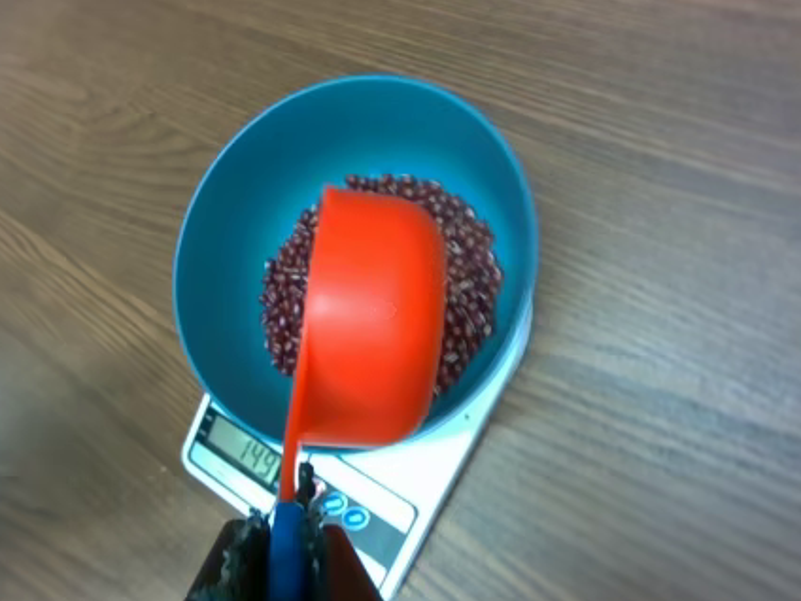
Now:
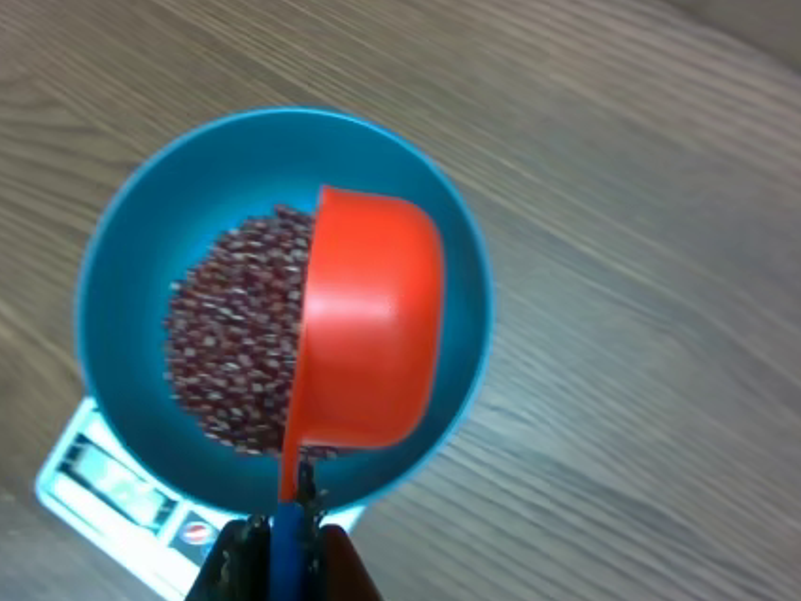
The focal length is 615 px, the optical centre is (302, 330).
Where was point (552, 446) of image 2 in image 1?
[673, 382]
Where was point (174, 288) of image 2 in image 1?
[267, 265]
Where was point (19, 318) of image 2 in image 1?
[160, 317]
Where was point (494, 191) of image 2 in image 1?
[580, 123]
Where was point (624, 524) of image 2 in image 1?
[773, 462]
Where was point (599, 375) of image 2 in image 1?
[724, 298]
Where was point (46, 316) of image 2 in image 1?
hidden
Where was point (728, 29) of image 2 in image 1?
out of view
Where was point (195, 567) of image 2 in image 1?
hidden
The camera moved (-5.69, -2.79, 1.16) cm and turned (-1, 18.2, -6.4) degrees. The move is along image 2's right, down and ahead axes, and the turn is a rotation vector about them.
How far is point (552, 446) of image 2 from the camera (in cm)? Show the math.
Match in image 1: (673, 382)
Lens distortion: small
Without the rotation = (673, 382) rotated by (1, -18.2, 6.4) degrees = (437, 391)
Shift in x = 437 − 552 = -115 px
Pixels from centre = 437 − 302 = 135 px
Depth = (focal length × move right − pixels from centre × move ahead) ÷ shift = (615 × (-5.69) − 135 × 1.16) ÷ (-115) = (-3499.35 − 156.6) ÷ (-115) = -3655.95 ÷ (-115) = 31.8 cm
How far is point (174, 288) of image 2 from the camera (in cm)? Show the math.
Match in image 1: (267, 265)
Lens distortion: small
Without the rotation = (267, 265) rotated by (1, -18.2, 6.4) degrees = (69, 234)
Shift in x = 69 − 174 = -105 px
Pixels from centre = 69 − 302 = -233 px
Depth = (focal length × move right − pixels from centre × move ahead) ÷ shift = (615 × (-5.69) − (-233) × 1.16) ÷ (-105) = (-3499.35 − (-270.28)) ÷ (-105) = -3229.07 ÷ (-105) = 30.8 cm
